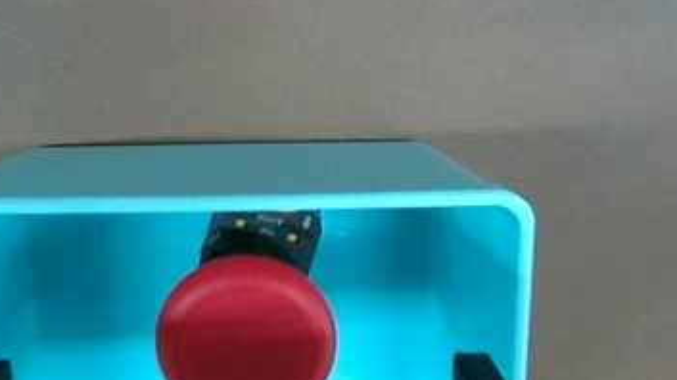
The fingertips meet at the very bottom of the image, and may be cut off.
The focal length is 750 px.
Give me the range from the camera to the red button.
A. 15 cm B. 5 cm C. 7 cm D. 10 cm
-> A. 15 cm
